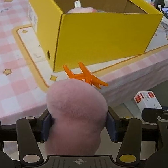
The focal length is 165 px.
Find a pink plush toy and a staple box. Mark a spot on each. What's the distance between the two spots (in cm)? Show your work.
Pink plush toy: pixel (76, 117), depth ~ 11.7 cm
Staple box: pixel (146, 100), depth ~ 21.7 cm
Difference in the image plane ~ 9.7 cm
Depth difference = 21.7 - 11.7 = 10.0 cm
Total distance = sqrt(difference in the image plane**2 + depth difference**2) = sqrt(9.7**2 + 10.0**2) = 13.9 cm
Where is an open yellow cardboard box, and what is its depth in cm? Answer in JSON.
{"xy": [93, 33], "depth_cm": 26.8}
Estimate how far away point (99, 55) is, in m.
0.321
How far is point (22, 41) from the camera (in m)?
0.343
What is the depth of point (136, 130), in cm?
8.4
